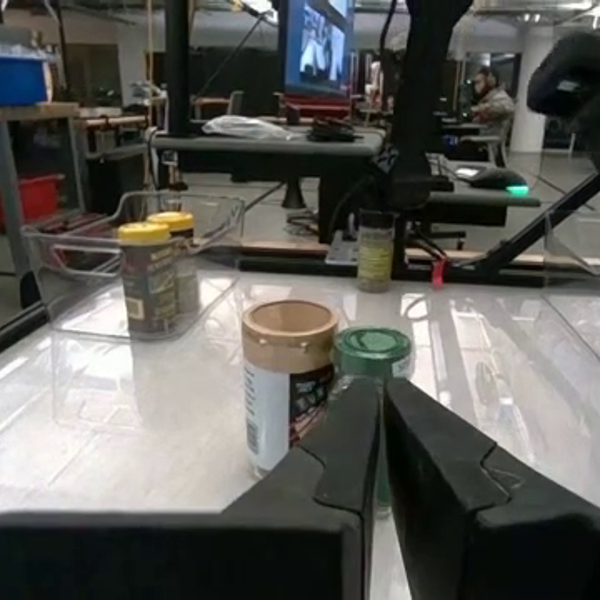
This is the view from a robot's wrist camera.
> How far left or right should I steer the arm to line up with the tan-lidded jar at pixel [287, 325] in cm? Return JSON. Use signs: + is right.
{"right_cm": -3.7}
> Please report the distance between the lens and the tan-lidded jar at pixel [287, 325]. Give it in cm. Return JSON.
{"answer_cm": 32.2}
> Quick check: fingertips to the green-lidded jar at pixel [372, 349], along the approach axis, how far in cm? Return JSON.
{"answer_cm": 16.8}
